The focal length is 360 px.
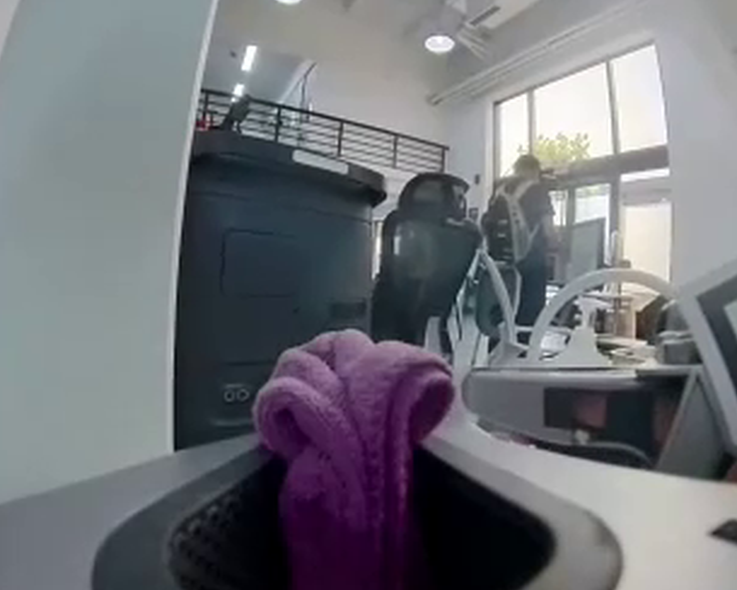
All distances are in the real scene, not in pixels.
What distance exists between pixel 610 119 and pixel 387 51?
12.877ft

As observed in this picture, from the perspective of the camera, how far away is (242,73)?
16.058ft

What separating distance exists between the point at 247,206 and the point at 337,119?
5805 millimetres

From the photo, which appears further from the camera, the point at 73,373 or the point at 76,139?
the point at 73,373

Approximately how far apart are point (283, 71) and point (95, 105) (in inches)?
238.20

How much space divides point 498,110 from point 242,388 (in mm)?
7009

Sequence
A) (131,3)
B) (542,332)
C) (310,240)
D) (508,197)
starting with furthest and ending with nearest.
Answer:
(508,197)
(310,240)
(542,332)
(131,3)

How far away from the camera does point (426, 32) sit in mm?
5243

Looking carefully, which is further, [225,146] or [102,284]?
[225,146]

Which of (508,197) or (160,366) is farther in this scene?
(508,197)

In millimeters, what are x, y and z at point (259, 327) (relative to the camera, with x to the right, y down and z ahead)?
(-207, 65, 683)

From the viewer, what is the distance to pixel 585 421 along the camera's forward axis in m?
0.152

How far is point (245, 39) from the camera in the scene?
15.269 feet

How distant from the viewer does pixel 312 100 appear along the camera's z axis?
5.452 metres

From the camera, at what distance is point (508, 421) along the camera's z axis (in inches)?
7.09

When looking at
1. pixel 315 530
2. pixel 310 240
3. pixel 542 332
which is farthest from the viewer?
pixel 310 240

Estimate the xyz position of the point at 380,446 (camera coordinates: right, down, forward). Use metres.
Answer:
(0.003, 0.038, 0.089)

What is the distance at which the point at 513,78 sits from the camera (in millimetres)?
5426

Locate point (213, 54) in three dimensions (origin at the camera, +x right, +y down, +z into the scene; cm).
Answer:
(-234.3, -365.5, 457.4)

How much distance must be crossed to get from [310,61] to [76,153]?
621.3cm

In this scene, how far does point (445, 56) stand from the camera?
6251 millimetres

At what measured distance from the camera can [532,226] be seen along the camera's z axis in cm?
219.9

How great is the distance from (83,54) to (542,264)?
243.1cm
